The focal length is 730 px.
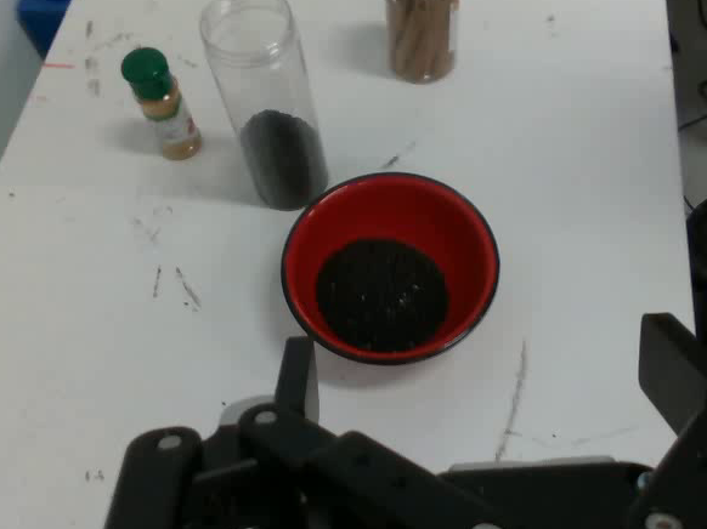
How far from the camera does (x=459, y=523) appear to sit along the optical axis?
0.096 m

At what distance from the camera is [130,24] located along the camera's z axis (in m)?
0.744

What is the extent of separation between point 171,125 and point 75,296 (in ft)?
0.527

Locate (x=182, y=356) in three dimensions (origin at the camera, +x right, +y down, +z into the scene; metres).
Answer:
(-0.130, 0.070, 0.562)

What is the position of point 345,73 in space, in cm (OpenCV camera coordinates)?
(-0.7, -17.9, 68.7)

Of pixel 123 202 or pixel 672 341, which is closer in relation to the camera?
pixel 672 341

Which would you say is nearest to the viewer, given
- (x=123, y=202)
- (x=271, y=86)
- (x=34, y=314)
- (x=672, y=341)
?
(x=672, y=341)

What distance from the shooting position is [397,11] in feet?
2.019

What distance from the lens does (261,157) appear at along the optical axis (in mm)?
556

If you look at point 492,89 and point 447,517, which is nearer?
point 447,517

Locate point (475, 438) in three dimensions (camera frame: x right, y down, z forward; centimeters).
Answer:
(8.5, 12.2, 51.2)

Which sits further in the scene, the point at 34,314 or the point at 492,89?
the point at 492,89

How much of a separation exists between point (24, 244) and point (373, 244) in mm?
297

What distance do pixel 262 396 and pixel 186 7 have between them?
0.426 metres

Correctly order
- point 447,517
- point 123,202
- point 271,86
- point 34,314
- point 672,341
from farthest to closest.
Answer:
point 123,202 → point 34,314 → point 271,86 → point 672,341 → point 447,517

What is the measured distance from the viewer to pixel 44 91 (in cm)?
70.9

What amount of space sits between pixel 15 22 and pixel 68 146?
13.36 inches

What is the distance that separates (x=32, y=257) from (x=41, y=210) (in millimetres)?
47

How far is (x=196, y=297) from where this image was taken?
0.585m

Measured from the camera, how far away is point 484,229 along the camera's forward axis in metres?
0.523

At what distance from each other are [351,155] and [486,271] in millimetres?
190

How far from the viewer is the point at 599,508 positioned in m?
0.107

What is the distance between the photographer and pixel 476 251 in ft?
1.737
